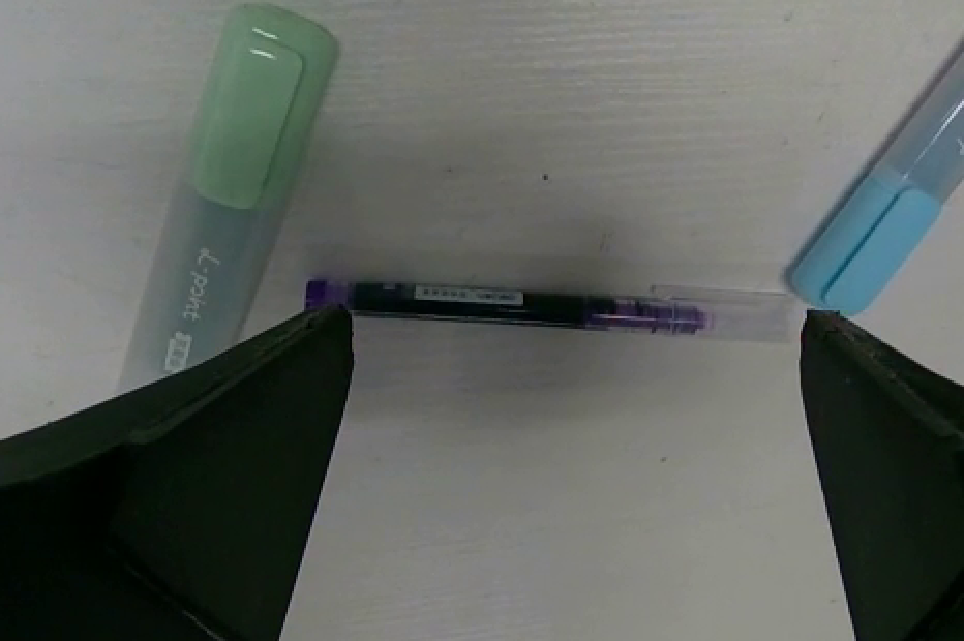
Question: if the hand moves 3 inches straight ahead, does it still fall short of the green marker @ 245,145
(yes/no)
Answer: no

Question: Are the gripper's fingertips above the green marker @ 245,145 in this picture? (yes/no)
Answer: no

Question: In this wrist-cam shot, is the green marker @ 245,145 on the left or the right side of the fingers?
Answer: left

